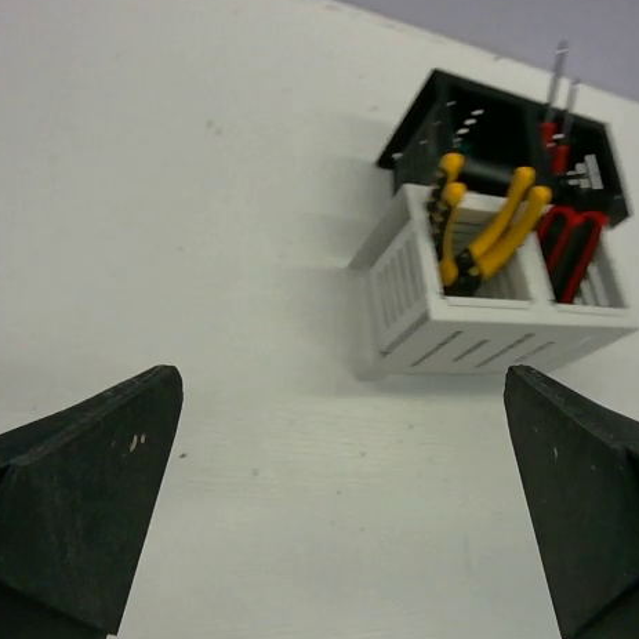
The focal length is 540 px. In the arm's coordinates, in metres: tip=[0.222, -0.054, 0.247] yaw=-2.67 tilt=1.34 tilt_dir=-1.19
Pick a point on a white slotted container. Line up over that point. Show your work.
White slotted container: pixel (424, 330)
Going straight down, the gripper lands at: (225, 491)
Offset right in the image ≈ 0.106 m
Offset up in the image ≈ 0.094 m
Image right, in the arm's axes = (cos(yaw), sin(yaw)) = (cos(-2.67), sin(-2.67)) = (-0.891, -0.454)
Image up, in the arm's axes = (-sin(yaw), cos(yaw)) = (0.454, -0.891)
Move = offset right × image right + offset up × image up = 0.106 × (-0.891, -0.454) + 0.094 × (0.454, -0.891) = (-0.052, -0.132) m
Target = tip + move = (0.222, -0.054) + (-0.052, -0.132) = (0.170, -0.186) m
Length of the move = √((-0.052)² + (-0.132)²) = 0.142 m
Lined up before the move (within 0.02 m)? 0.142 ≥ 0.02, so no
